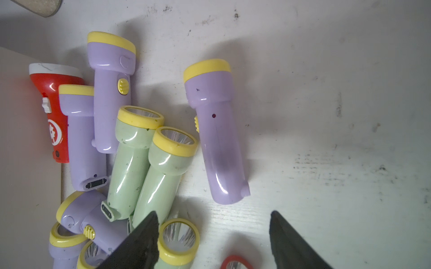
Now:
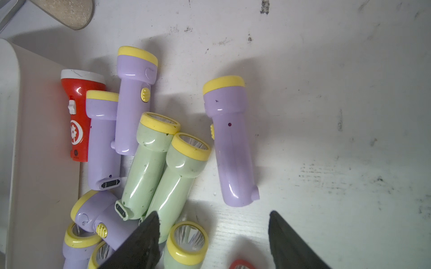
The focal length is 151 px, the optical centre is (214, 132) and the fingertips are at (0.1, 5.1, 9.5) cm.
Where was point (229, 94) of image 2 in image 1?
[212, 81]
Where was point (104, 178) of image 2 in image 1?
[88, 179]
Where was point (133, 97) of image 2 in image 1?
[109, 90]
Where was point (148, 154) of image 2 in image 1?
[130, 151]
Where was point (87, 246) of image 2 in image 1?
[73, 245]
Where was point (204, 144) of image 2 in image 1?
[190, 138]
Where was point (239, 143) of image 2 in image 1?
[226, 136]
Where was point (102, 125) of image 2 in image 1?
[80, 123]
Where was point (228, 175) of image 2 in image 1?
[215, 171]
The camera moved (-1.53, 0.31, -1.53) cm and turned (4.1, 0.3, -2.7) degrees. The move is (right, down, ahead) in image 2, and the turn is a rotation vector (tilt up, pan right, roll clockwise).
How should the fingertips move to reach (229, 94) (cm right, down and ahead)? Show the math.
Same point in image 1: (212, 81)
Lens distortion: small
Corrected for the turn = (212, 81) rotated by (-4.1, -0.3, 2.7) degrees = (213, 93)
Shift in x = 213 - 229 = -16 px
Pixels from centre = 213 - 214 = -1 px
Depth = (focal length × move right - pixels from centre × move ahead) / shift = (151 × (-1.53) - (-1) × (-1.53)) / (-16) = (-231.03 - 1.53) / (-16) = -232.56 / (-16) = 14.5 cm
Right of the camera ≈ 1.5 cm
Down from the camera ≈ -3.5 cm
From the fingertips = (right, down, depth) - fingertips = (1.5, -3.5, 14.5) - (0.1, 5.1, 9.5) = (1.4, -8.6, 5.0) cm
Between the fingers? no
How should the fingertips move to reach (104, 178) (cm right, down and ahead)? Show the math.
Same point in image 1: (88, 179)
Lens distortion: small
Corrected for the turn = (88, 179) rotated by (-4.1, -0.3, 2.7) degrees = (81, 185)
Shift in x = 81 - 104 = -23 px
Pixels from centre = 81 - 214 = -133 px
Depth = (focal length × move right - pixels from centre × move ahead) / shift = (151 × (-1.53) - (-133) × (-1.53)) / (-23) = (-231.03 - 203.49) / (-23) = -434.52 / (-23) = 18.9 cm
Right of the camera ≈ -13.8 cm
Down from the camera ≈ 5.4 cm
From the fingertips = (right, down, depth) - fingertips = (-13.8, 5.4, 18.9) - (0.1, 5.1, 9.5) = (-13.9, 0.3, 9.4) cm
Between the fingers? no
